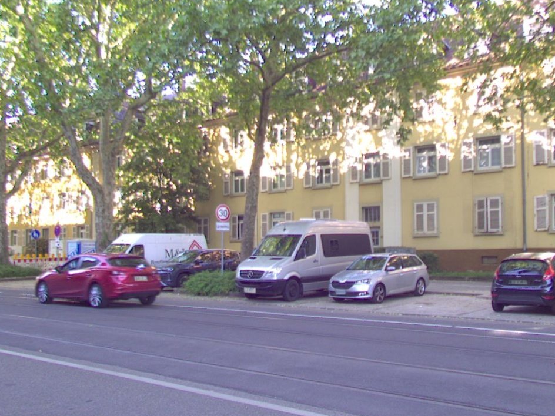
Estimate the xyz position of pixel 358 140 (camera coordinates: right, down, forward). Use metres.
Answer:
(4.57, -3.63, 32.76)

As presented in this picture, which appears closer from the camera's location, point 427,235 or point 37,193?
point 427,235

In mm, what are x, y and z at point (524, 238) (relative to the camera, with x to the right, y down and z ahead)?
(11400, 1361, 26451)

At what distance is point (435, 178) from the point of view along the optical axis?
29.6 metres

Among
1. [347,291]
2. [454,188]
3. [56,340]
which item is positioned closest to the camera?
[56,340]

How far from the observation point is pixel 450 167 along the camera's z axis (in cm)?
2912

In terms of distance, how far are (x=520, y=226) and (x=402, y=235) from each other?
6.20m

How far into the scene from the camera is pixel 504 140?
27.3 meters

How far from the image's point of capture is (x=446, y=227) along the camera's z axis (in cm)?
2904

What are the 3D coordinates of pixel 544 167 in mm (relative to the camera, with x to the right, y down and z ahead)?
(12101, -1806, 26075)

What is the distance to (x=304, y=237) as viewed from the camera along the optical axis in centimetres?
1893

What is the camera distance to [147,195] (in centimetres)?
4052

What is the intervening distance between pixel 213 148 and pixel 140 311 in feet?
87.2

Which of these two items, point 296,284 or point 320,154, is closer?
point 296,284

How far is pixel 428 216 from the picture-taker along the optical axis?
29.7 meters

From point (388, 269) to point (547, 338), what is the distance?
28.1 ft

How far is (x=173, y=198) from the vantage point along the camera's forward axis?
38844 millimetres

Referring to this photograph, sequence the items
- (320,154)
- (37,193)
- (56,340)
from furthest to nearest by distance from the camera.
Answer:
(37,193) → (320,154) → (56,340)

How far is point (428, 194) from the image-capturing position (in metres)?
29.9

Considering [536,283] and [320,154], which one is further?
[320,154]

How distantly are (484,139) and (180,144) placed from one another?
18.3 metres

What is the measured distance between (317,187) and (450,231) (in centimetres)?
905

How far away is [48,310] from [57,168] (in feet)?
133
